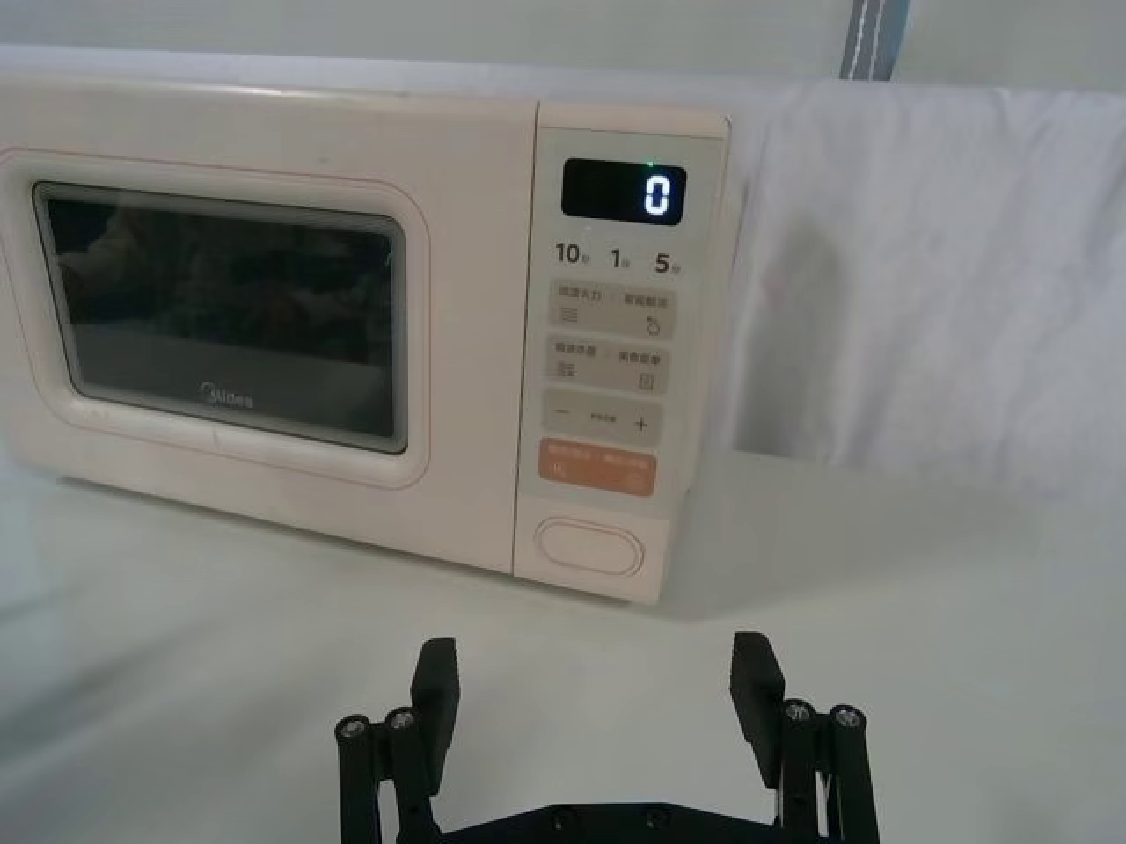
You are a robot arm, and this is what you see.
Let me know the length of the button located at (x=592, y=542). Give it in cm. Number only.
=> 5.8
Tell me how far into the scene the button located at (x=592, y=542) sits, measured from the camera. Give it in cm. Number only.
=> 36.4
